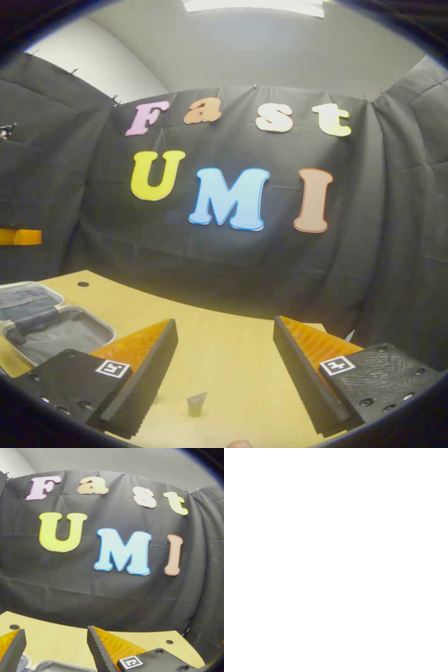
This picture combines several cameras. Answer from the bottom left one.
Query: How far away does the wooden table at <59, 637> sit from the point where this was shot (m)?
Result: 0.51
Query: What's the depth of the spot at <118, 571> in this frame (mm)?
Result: 907
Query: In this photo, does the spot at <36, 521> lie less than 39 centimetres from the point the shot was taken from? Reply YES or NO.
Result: NO
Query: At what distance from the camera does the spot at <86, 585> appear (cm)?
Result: 88
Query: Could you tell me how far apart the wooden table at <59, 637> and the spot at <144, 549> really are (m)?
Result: 0.83
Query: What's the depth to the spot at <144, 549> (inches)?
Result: 38
